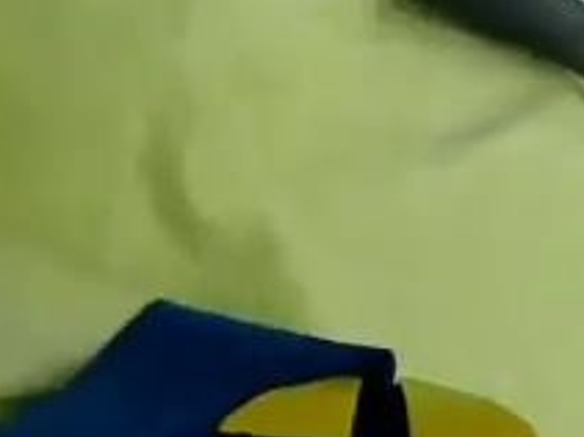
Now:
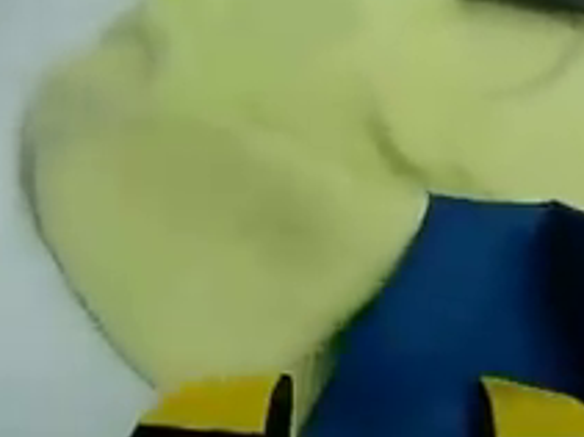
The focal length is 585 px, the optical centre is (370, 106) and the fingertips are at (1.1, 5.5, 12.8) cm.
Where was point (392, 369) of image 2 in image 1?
out of view
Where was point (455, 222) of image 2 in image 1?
[166, 340]
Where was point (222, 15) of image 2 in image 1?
out of view
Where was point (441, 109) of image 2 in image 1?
[283, 156]
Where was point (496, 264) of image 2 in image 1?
[212, 394]
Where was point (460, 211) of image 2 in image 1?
[182, 327]
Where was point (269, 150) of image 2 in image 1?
out of view
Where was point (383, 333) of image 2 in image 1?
[37, 432]
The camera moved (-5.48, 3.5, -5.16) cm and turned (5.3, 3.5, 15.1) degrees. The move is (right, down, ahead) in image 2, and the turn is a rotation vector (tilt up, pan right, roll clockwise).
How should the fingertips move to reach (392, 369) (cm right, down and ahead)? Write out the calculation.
In image 1: out of view, so can't triangulate
Depth by eye ≈ 13.7 cm
Right of the camera ≈ 0.6 cm
Down from the camera ≈ 6.6 cm
Offset = (right, down, depth) - fingertips = (0.6, 6.6, 13.7) - (1.1, 5.5, 12.8) = (-0.5, 1.1, 0.9) cm
Between the fingers? maybe
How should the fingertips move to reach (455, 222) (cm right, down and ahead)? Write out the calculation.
In image 1: (166, 340)
Lens distortion: noticeable, but triangulation still works here
Without the rotation = (166, 340) rotated by (-5.3, -3.5, -15.1) degrees = (195, 465)
Parallax in x = 195 - 455 = -260 px
Pixels from centre = 195 - 370 = -175 px
Depth = (focal length · move right - pixels from centre · move ahead) / parallax = (585 · (-5.48) - (-175) · (-5.16)) / (-260) = (-3205.8 - 903) / (-260) = -4108.8 / (-260) = 15.8 cm
Right of the camera = (x - centre x) · depth / focal length = (455 - 370) · 15.8 / 585 = 2.3 cm
Down from the camera = (y - centre y) · depth / focal length = (222 - 106) · 15.8 / 585 = 3.1 cm
Offset = (right, down, depth) - fingertips = (2.3, 3.1, 15.8) - (1.1, 5.5, 12.8) = (1.2, -2.4, 3.0) cm
Between the fingers? no
